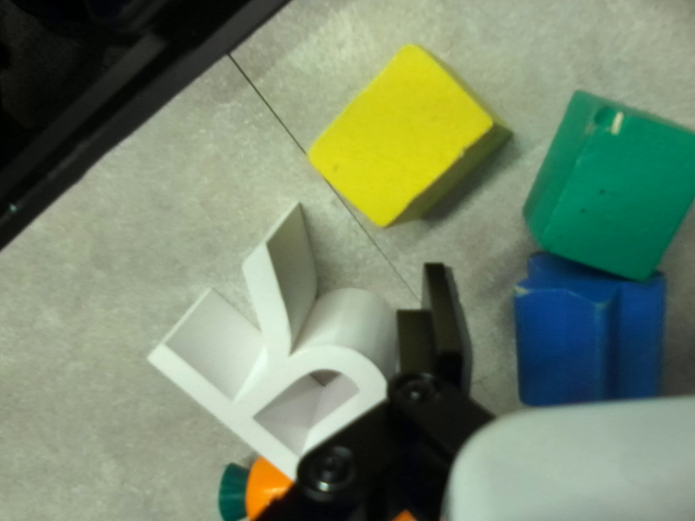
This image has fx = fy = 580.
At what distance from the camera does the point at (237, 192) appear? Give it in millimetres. Looks like 195 millimetres.
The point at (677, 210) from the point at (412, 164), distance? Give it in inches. 3 inches or so.
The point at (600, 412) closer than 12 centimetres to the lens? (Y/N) Y.
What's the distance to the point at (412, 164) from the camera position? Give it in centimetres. Close to 15 centimetres.
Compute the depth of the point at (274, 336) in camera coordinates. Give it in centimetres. That's 17 centimetres.
